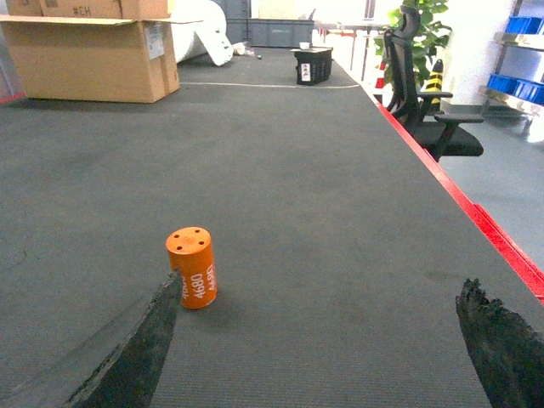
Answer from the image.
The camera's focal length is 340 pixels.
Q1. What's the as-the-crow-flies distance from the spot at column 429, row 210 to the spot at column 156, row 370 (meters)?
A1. 0.563 meters

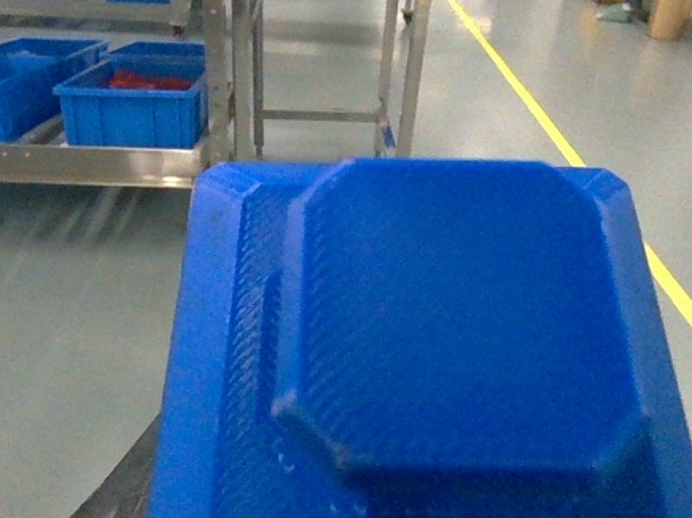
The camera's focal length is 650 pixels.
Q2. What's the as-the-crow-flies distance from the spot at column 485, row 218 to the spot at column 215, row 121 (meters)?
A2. 1.728 meters

